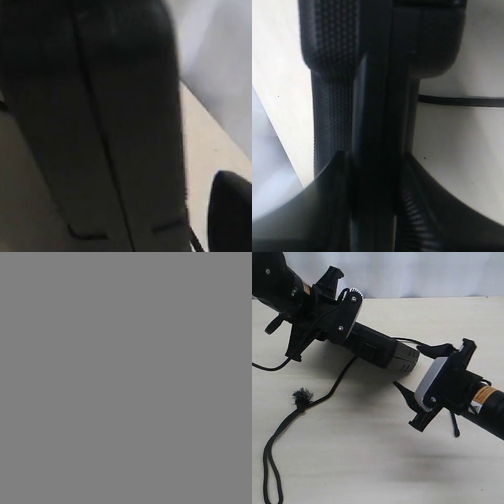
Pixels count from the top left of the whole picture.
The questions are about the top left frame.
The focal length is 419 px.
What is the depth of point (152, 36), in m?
0.117
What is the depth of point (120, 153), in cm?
15.0
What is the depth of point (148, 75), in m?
0.124
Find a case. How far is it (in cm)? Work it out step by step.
Pixel: (88, 109)
Opposite edges: (13, 117), (181, 104)
Size in pixels = sqrt((181 - 13)**2 + (117 - 104)**2) = 169 px
True size ~ 5.4 cm
Depth = focal length * true size / size in pixels = 419 * 5.4 / 169 = 13.4 cm
